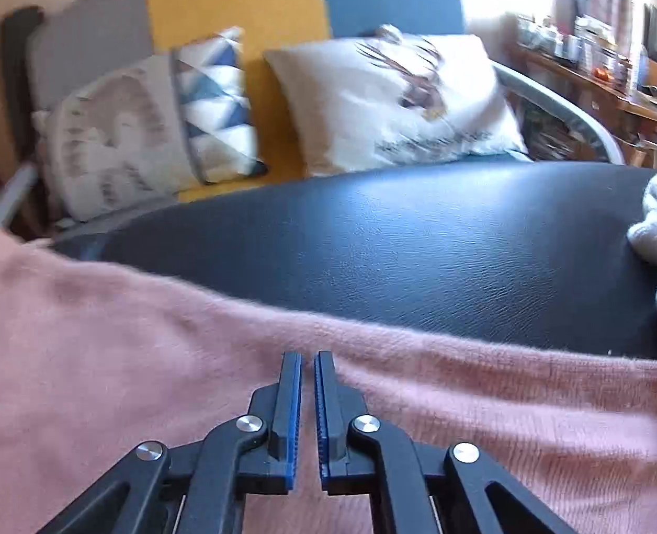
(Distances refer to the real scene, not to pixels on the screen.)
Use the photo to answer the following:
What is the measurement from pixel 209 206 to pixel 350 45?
0.48 metres

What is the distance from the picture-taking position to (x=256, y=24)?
0.52 metres

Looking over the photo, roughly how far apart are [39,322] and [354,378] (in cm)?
19.9

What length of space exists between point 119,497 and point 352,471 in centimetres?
5.6

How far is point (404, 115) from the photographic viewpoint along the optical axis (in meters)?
0.53

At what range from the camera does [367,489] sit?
0.214ft

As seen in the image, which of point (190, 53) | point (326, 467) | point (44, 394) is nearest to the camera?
point (326, 467)

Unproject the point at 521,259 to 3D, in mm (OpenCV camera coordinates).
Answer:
(119, -5, 172)

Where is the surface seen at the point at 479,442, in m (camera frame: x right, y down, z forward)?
(0.057, 0.064, 0.097)

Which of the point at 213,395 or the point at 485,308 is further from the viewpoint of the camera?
the point at 485,308

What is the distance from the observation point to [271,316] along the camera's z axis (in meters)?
0.15

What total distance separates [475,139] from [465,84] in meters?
0.12

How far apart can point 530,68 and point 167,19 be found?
1.21 meters

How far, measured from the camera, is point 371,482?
0.06 meters

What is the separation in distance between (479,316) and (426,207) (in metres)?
0.09

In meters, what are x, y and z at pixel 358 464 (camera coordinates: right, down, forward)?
(0.008, 0.048, 0.068)

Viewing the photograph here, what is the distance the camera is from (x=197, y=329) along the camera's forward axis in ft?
0.48

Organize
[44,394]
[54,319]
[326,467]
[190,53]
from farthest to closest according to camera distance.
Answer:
[190,53], [54,319], [44,394], [326,467]

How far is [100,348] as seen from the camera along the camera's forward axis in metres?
0.14

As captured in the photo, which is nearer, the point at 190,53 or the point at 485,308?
the point at 485,308

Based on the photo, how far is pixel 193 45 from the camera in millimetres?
475

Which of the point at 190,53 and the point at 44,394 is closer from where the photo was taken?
the point at 44,394

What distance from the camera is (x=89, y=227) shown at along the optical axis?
1.843 ft
